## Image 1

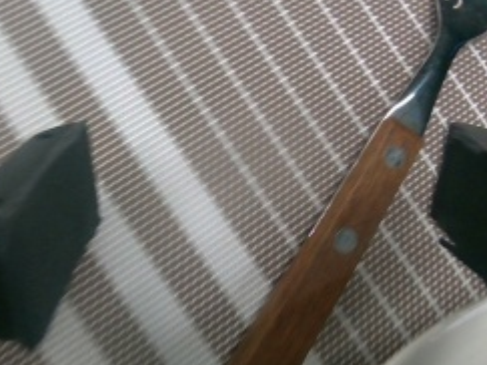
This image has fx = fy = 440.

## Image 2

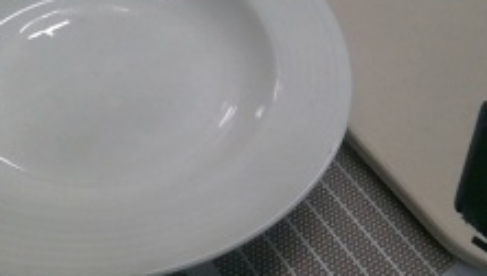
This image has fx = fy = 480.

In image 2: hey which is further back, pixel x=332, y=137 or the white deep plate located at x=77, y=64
the white deep plate located at x=77, y=64
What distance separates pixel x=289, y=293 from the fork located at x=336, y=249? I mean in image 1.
1.6 centimeters
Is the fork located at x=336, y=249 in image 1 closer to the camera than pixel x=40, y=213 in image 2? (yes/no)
yes
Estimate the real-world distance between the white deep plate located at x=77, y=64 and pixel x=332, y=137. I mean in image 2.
11.8 centimeters
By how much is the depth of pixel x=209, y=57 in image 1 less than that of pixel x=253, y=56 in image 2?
9.5 centimeters
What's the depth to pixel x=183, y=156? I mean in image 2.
19.4 centimeters
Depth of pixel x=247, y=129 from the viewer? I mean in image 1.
12.3 centimeters
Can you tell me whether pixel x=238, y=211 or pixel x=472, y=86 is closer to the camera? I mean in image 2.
pixel x=238, y=211
